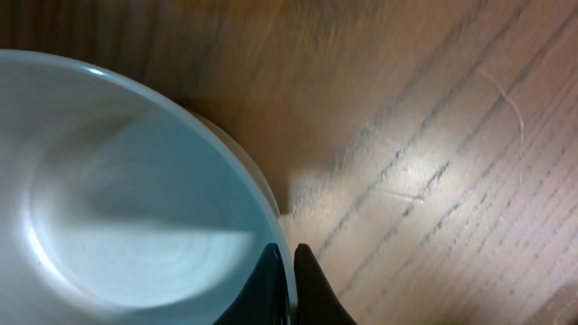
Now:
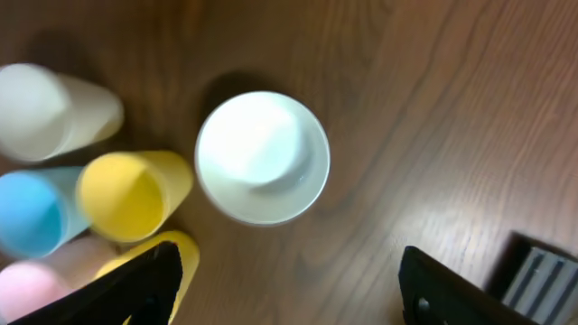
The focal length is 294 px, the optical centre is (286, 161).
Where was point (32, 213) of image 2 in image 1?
out of view
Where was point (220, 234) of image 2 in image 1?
out of view
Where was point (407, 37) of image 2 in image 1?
out of view
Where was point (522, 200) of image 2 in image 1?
out of view
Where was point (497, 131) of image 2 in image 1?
out of view
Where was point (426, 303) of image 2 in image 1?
on the gripper
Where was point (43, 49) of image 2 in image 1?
out of view
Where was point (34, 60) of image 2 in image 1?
out of view
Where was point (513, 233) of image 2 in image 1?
out of view
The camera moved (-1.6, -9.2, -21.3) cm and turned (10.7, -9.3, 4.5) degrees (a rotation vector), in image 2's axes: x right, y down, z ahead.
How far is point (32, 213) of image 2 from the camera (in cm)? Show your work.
Same point in image 1: out of view, so can't triangulate
Depth ≈ 27.2 cm
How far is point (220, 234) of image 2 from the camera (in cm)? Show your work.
Same point in image 1: out of view, so can't triangulate
Depth ≈ 31.8 cm
